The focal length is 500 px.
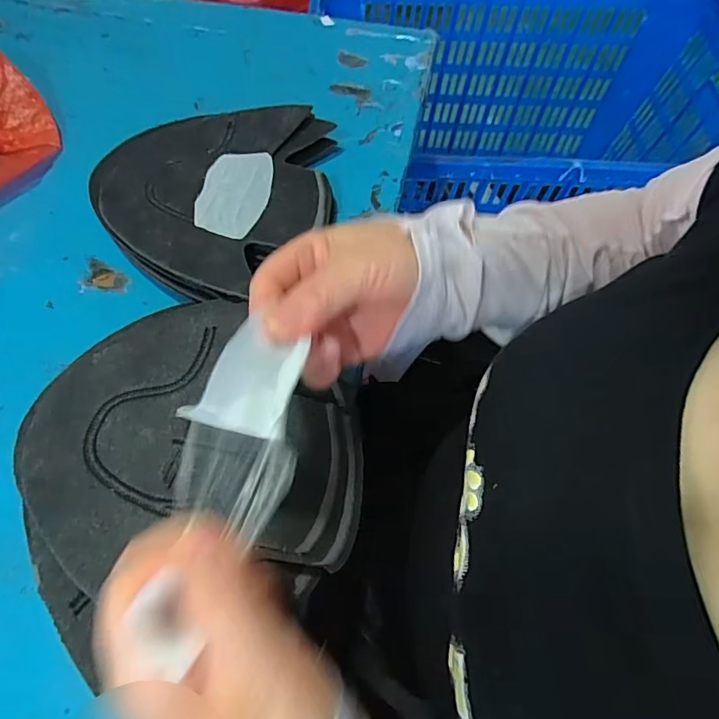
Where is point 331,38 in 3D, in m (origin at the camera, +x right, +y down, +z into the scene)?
(-0.036, -0.367, 0.569)

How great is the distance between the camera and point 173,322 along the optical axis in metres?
0.33

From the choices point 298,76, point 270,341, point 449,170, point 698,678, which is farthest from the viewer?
point 449,170

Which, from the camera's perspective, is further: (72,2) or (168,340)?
(72,2)

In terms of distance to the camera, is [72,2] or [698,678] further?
[72,2]

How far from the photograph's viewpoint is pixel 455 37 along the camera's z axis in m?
0.91

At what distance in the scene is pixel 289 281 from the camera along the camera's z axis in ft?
0.81

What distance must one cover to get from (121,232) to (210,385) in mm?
235

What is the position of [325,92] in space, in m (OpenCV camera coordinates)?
(-0.040, -0.284, 0.528)

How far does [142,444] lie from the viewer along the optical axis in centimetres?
28.2

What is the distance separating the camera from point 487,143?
1089mm

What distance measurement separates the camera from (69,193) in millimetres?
427

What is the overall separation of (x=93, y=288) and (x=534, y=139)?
99.5 cm

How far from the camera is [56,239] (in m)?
0.40

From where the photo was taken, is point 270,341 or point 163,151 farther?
point 163,151

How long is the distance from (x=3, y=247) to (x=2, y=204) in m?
0.05

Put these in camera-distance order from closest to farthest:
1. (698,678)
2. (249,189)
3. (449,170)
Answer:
(698,678), (249,189), (449,170)

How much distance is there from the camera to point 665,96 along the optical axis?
922 millimetres

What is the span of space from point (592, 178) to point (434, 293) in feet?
1.64

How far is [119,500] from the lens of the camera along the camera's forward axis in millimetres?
264

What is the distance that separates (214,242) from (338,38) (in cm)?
35.1

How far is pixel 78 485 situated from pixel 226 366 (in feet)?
0.45

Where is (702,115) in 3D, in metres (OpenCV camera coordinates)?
(0.537, -0.389, 0.866)
